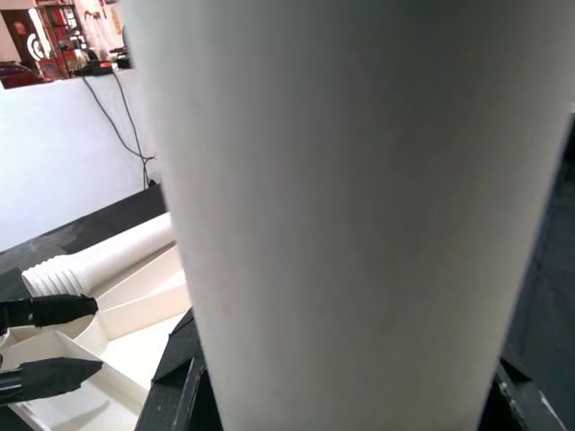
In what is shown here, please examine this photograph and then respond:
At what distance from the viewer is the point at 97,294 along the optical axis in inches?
15.26

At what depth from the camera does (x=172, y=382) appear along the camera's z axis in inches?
2.54

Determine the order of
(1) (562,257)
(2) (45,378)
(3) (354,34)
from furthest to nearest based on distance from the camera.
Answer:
1. (1) (562,257)
2. (2) (45,378)
3. (3) (354,34)

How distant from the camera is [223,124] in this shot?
0.144ft

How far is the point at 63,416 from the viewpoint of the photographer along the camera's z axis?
11.16 inches

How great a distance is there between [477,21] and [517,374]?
61 millimetres

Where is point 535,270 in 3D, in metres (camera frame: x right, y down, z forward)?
(0.253, 0.060, 0.364)

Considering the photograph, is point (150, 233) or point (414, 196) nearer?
point (414, 196)

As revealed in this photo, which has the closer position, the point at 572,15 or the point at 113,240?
the point at 572,15

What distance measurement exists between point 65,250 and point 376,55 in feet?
1.97

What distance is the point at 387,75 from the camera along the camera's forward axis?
0.04 meters

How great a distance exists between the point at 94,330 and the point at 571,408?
384 mm

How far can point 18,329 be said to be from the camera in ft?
1.07

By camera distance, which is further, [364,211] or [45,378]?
[45,378]

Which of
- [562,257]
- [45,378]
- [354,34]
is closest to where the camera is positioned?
[354,34]

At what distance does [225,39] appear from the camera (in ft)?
0.13

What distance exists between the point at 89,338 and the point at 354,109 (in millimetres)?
371

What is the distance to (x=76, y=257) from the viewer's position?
0.39 meters

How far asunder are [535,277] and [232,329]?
397 mm

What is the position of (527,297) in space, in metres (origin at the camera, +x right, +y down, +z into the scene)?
(0.224, 0.080, 0.334)

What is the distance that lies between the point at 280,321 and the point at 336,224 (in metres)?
0.02

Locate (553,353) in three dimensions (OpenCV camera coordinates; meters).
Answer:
(0.208, 0.110, 0.280)

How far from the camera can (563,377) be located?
26.2 cm
